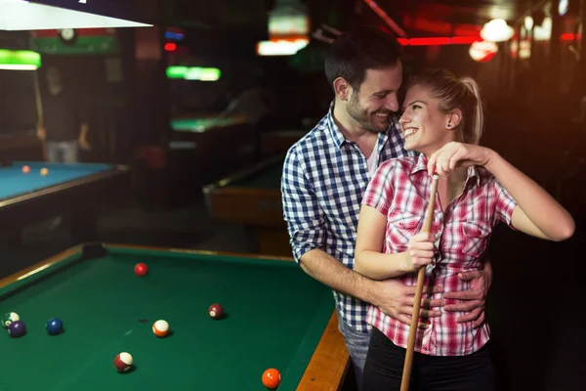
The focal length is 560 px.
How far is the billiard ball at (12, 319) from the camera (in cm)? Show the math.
Endpoints: (2, 324), (18, 314)
True span ≈ 6.6 cm
Span in the image = √((18 − 2)² + (324 − 314)²) = 19 px
Distance = focal length × true span / span in the image = 560 × 6.6 / 19 = 194.5 cm
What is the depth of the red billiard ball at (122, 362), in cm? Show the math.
Endpoints: (123, 351), (123, 372)
True span ≈ 6.0 cm
Span in the image = 372 − 351 = 21 px
Distance = focal length × true span / span in the image = 560 × 6.0 / 21 = 160.0 cm
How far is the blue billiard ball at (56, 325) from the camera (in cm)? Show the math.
Endpoints: (46, 326), (63, 326)
True span ≈ 5.9 cm
Span in the image = 63 − 46 = 17 px
Distance = focal length × true span / span in the image = 560 × 5.9 / 17 = 194.4 cm
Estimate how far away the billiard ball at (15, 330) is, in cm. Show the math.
Endpoints: (7, 329), (26, 329)
True span ≈ 6.2 cm
Span in the image = 26 − 7 = 19 px
Distance = focal length × true span / span in the image = 560 × 6.2 / 19 = 182.7 cm
